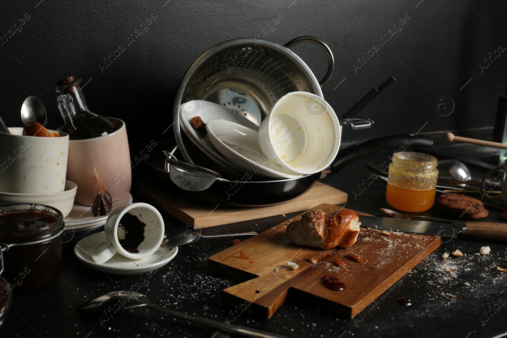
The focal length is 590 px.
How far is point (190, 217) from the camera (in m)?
0.845
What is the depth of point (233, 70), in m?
0.996
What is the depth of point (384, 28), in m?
1.237
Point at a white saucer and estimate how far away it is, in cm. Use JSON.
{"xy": [120, 260], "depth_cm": 71.4}
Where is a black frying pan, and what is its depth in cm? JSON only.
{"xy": [278, 187], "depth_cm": 85.7}
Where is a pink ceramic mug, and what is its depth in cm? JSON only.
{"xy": [103, 162], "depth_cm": 82.6}
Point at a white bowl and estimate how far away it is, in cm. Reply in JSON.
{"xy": [243, 149], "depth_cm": 91.3}
